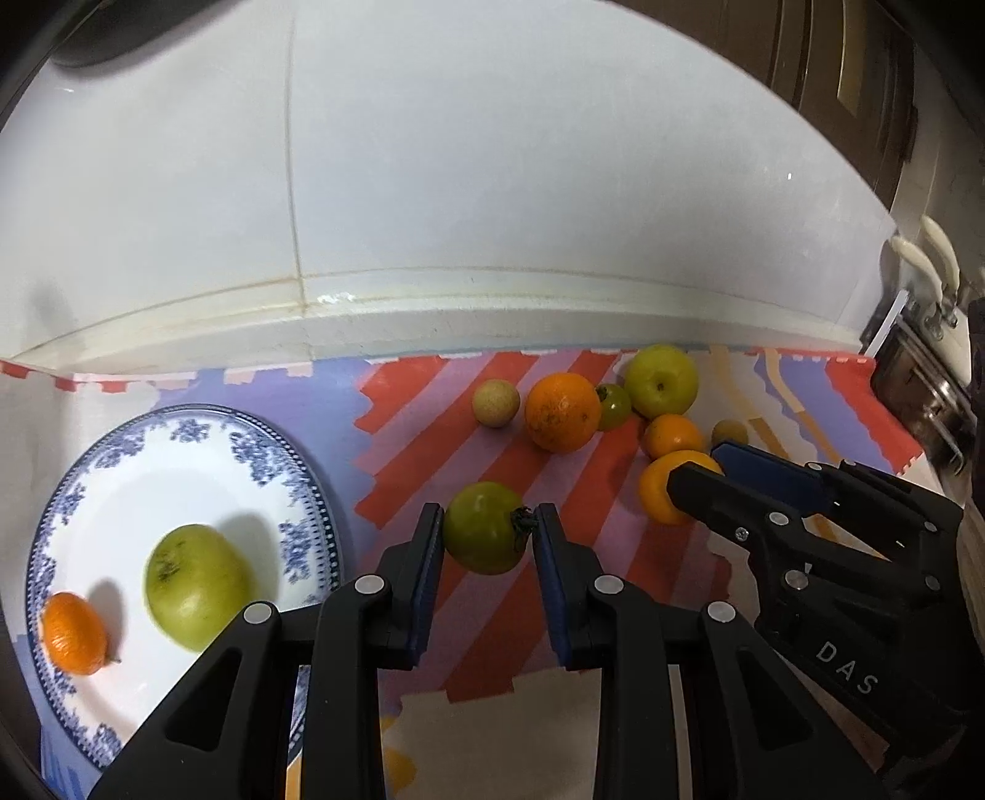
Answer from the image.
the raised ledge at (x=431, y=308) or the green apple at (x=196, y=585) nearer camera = green apple
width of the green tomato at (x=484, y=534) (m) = 0.026
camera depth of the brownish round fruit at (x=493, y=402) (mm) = 199
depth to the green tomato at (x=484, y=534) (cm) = 10.2
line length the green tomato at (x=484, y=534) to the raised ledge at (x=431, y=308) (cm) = 15.2
